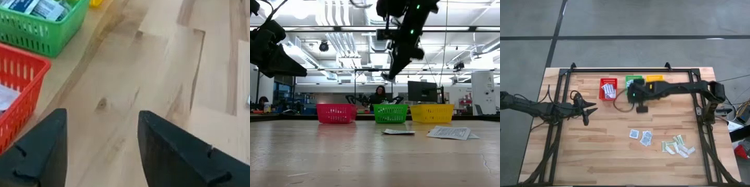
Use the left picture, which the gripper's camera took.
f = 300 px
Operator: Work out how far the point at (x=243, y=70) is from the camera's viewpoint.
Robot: Approx. 37.7 centimetres
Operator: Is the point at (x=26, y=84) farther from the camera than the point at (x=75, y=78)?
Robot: No
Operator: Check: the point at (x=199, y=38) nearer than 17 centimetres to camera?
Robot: No
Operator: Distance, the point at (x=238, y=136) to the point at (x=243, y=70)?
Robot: Approx. 11.0 centimetres
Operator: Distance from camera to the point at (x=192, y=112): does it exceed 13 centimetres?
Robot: Yes
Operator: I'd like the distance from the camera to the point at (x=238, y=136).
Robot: Approx. 29.9 centimetres
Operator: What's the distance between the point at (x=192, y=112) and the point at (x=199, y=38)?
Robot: Approx. 14.5 centimetres
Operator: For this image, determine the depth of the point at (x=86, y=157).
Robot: Approx. 25.2 centimetres
